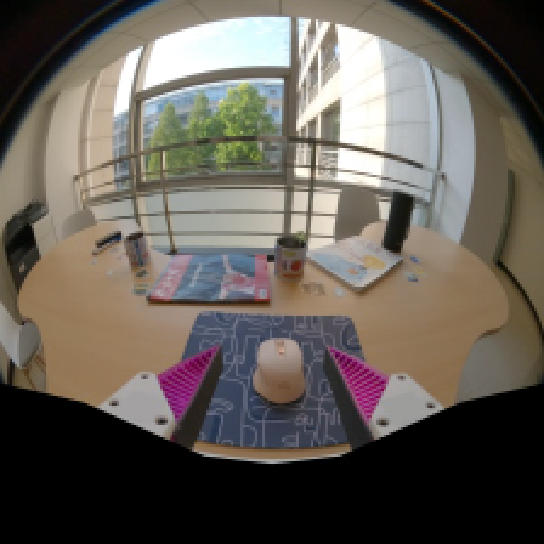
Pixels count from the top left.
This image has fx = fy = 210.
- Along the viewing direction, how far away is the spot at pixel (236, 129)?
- Looks like 148 cm.
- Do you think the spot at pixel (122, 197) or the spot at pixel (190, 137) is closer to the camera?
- The spot at pixel (190, 137).
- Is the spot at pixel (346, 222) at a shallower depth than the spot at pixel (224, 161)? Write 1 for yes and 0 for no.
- 1
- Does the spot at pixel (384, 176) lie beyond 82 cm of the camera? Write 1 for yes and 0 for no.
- 1
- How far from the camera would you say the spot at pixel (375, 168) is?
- I'd estimate 161 cm.
